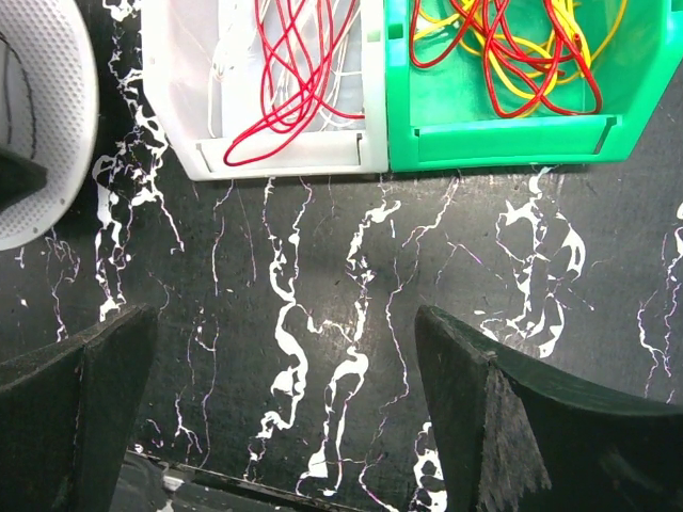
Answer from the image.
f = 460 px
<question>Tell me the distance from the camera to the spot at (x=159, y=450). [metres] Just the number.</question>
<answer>0.328</answer>
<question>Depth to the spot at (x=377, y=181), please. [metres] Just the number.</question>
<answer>0.294</answer>
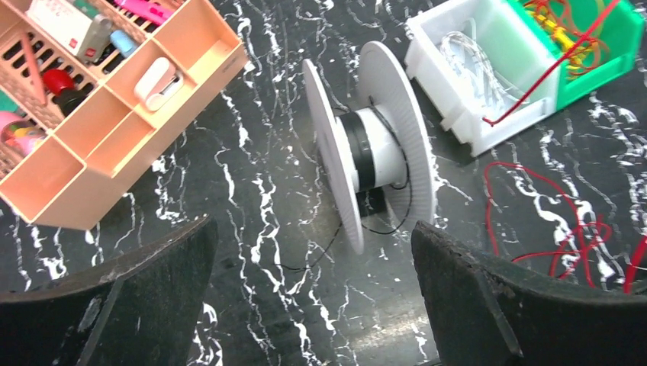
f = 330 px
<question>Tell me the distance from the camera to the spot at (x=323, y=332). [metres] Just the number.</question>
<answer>0.393</answer>
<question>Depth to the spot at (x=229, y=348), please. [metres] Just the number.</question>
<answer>0.393</answer>
